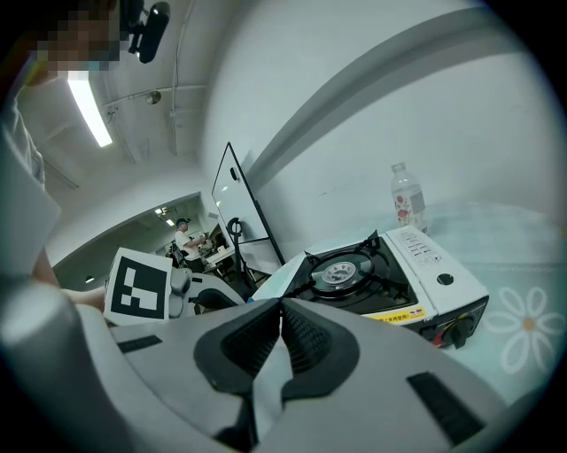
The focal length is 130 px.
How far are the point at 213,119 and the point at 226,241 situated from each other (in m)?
2.40

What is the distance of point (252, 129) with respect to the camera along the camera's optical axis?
91.2 cm

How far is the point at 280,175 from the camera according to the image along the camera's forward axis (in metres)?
1.13

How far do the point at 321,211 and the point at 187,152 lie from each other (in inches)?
125.37

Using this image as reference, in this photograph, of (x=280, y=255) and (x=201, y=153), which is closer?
(x=280, y=255)

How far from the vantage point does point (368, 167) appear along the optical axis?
62.6 cm

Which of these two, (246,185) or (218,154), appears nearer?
(246,185)

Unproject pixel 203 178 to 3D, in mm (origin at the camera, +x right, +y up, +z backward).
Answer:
(-1716, 1110, -2455)

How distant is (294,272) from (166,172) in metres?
3.25

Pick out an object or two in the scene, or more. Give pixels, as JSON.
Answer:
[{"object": "stove", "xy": [380, 273]}]

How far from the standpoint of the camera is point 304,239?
126.5cm

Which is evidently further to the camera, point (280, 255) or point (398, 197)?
point (280, 255)

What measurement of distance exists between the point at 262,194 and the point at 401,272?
1.44 metres

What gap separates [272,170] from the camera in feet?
3.86

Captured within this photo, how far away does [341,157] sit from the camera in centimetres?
70.5

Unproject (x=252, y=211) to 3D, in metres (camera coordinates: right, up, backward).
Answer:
(-0.280, 0.170, -1.107)

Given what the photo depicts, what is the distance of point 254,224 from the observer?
1168mm

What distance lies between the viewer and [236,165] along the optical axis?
99.2 centimetres
